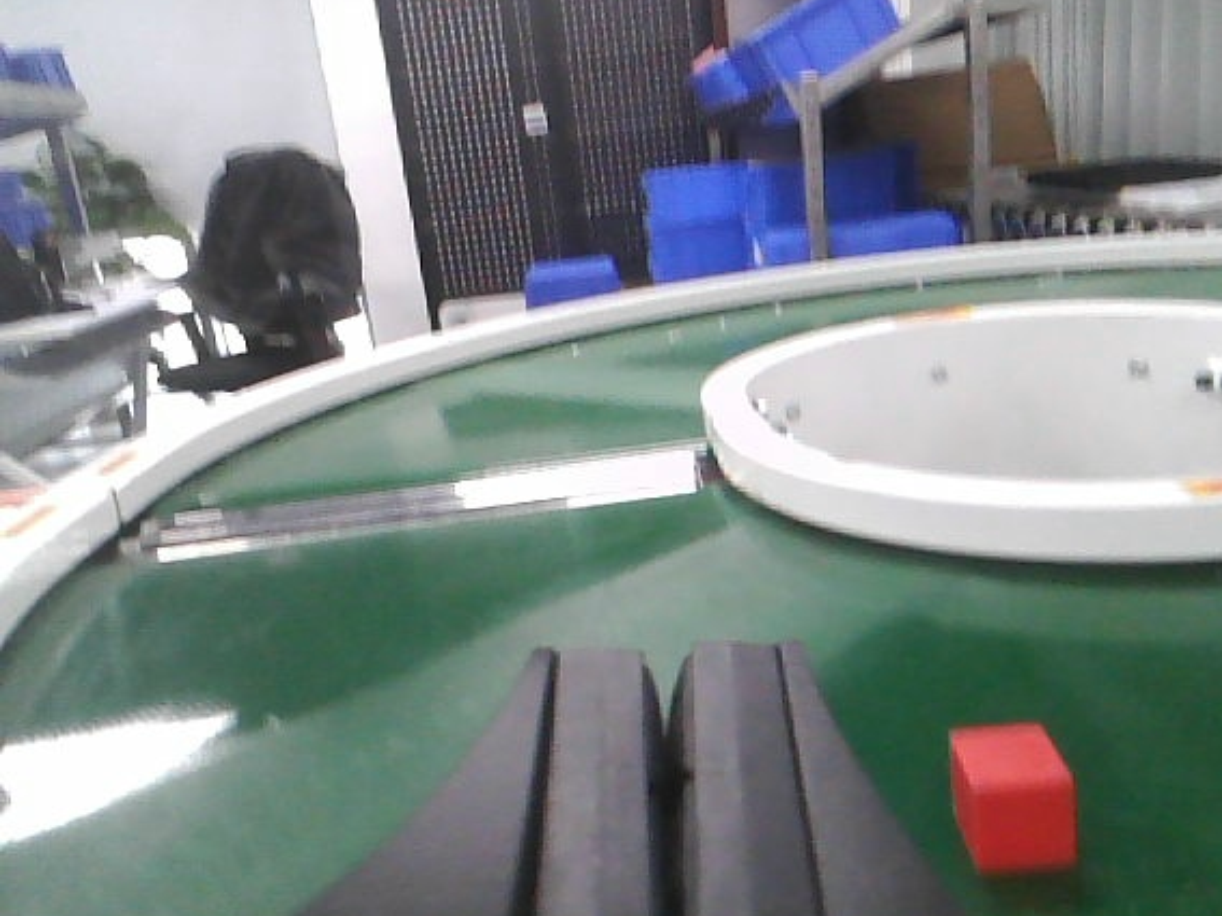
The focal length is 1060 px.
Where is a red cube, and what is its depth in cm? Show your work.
Position in the image: (1014, 781)
Edge pixels: (1008, 726), (1020, 872)
Apparent size = √((1020 - 1008)² + (872 - 726)²) = 146 px
Actual size ≈ 5.1 cm
Distance = focal length · actual size / apparent size = 1060 · 5.1 / 146 = 37.0 cm
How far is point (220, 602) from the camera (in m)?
0.716
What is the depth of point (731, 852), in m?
0.086
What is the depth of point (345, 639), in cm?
63.3
